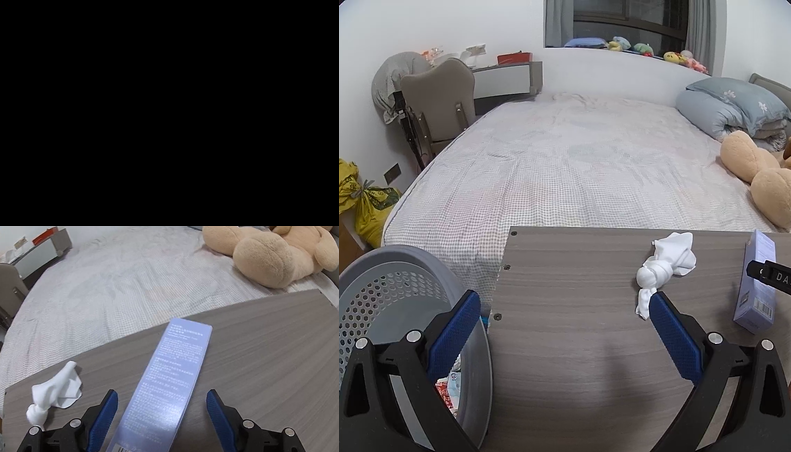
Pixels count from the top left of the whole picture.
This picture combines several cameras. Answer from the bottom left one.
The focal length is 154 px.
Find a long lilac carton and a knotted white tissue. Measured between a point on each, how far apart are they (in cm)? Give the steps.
Long lilac carton: pixel (161, 391), depth ~ 11.9 cm
Knotted white tissue: pixel (54, 394), depth ~ 14.0 cm
Gap in the image plane ~ 12.3 cm
Depth gap = 14.0 - 11.9 = 2.1 cm
Straight-line distance = sqrt(gap in the image plane**2 + depth gap**2) = sqrt(12.3**2 + 2.1**2) = 12.5 cm
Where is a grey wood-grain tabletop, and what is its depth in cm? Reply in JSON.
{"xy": [261, 361], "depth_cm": 15.0}
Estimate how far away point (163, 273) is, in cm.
44.8
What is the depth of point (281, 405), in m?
0.12
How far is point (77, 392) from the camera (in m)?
0.16
